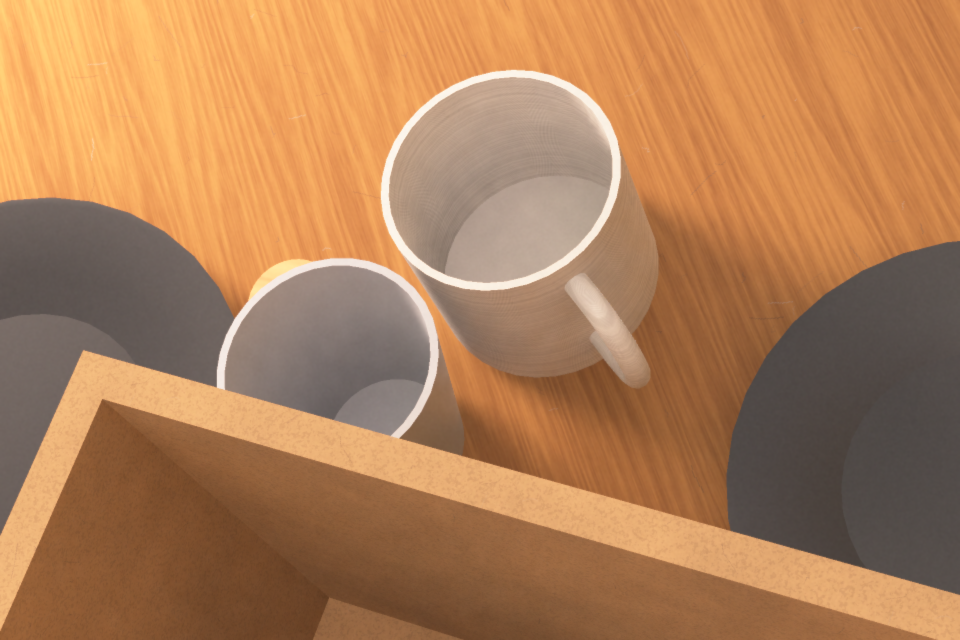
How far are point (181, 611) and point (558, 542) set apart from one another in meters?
0.17

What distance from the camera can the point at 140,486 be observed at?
0.62 meters

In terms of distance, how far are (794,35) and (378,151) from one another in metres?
0.18

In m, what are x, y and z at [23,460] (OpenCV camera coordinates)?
(-0.191, 0.059, 0.837)

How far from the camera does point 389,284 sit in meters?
0.74

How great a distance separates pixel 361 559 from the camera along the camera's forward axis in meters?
0.68

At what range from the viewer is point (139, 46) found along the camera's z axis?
0.91 meters

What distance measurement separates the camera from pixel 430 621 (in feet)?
2.46

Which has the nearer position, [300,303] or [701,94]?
[300,303]

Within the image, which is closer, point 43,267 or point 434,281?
point 434,281

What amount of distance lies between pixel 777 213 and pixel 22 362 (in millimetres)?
325

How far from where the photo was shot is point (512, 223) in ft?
2.71

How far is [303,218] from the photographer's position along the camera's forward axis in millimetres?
856

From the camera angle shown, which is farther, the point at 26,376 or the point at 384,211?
the point at 26,376

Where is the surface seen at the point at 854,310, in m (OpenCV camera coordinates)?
(0.143, -0.004, 0.764)

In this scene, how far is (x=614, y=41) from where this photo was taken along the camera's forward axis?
2.798 ft

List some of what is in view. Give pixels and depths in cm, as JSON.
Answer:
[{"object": "mug", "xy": [517, 214], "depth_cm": 82.7}]

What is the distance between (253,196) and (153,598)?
0.861ft
